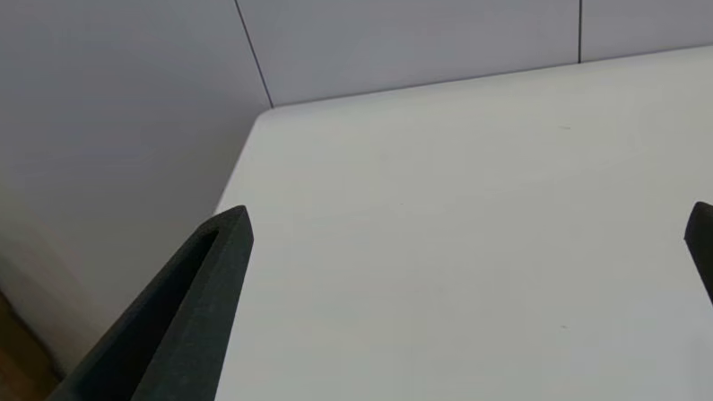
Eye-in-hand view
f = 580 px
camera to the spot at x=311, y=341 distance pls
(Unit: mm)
approximately 435 mm
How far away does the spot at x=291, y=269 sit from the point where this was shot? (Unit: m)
approximately 0.507 m
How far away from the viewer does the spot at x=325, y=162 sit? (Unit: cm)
approximately 63.9 cm
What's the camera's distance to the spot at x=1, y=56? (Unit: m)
approximately 0.793 m
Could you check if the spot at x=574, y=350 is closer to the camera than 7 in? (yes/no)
no
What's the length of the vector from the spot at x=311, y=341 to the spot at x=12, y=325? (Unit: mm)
approximately 991 mm
